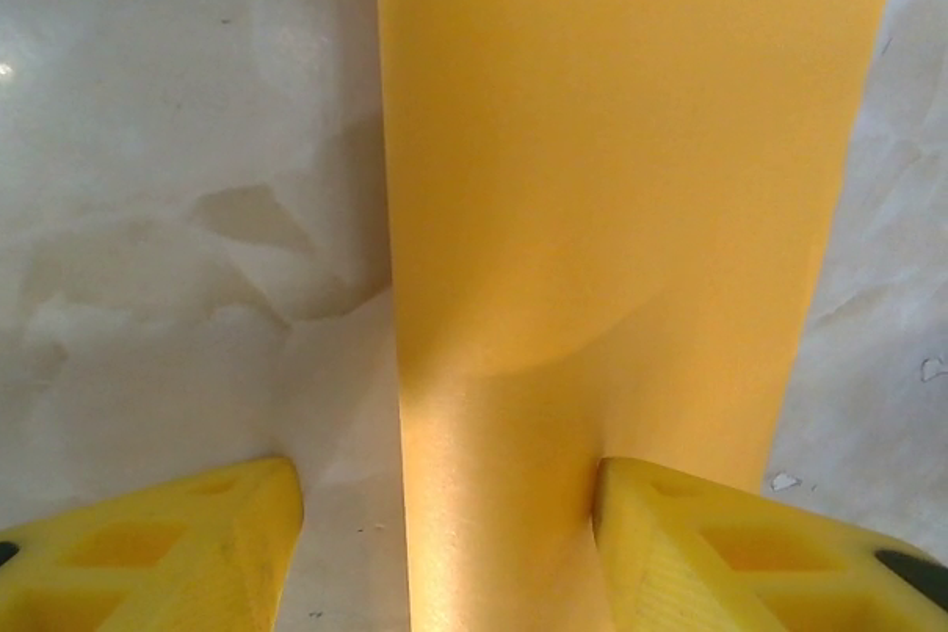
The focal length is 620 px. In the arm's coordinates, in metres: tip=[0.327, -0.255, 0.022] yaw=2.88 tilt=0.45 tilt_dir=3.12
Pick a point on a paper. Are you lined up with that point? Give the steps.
Paper: at (635, 146)
Where the gripper would land: (441, 485)
Offset right in the picture ~ 0.029 m
Offset up in the picture ~ 0.050 m
Picture right, in the arm's axes = (cos(yaw), sin(yaw)) = (cos(2.88), sin(2.88)) = (-0.966, 0.259)
Picture up, in the arm's axes = (-sin(yaw), cos(yaw)) = (-0.259, -0.966)
Move = offset right * picture right + offset up * picture up = 0.029 * (-0.966, 0.259) + 0.050 * (-0.259, -0.966) = (-0.041, -0.041) m
Target = tip + move = (0.327, -0.255) + (-0.041, -0.041) = (0.286, -0.296) m
Length of the move = sqrt((-0.041)**2 + (-0.041)**2) = 0.058 m
Lined up (within 0.02 m)? 0.058 >= 0.02, so no
